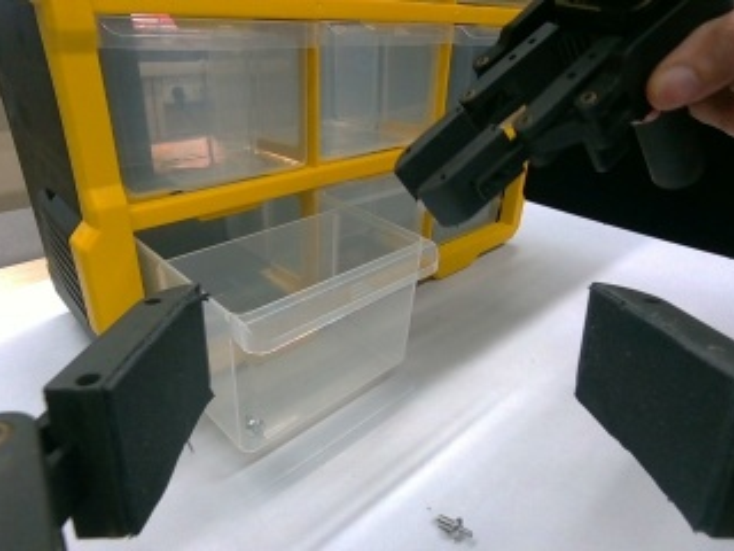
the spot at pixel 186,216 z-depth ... 255mm
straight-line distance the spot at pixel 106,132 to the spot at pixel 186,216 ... 55mm
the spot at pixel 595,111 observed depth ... 171mm
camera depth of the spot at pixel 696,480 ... 71mm
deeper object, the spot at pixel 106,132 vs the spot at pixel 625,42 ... The spot at pixel 106,132
